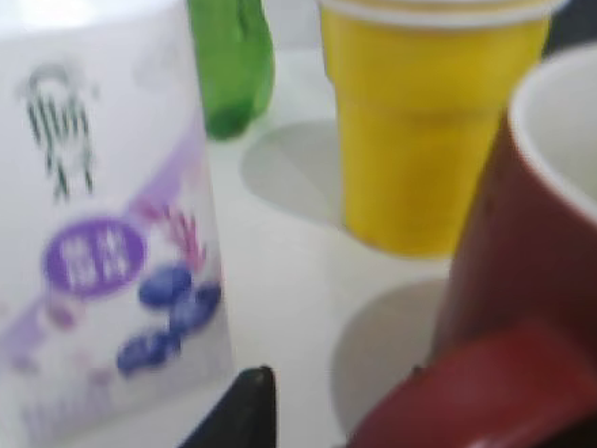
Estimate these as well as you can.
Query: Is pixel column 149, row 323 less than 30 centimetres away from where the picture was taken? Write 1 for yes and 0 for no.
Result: 1
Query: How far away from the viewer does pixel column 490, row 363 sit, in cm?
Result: 8.4 centimetres
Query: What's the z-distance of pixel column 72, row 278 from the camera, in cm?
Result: 13.0 centimetres
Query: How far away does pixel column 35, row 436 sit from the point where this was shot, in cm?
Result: 14.6 centimetres
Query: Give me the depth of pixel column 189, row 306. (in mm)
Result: 147 millimetres
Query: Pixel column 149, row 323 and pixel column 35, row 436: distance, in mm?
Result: 35 millimetres
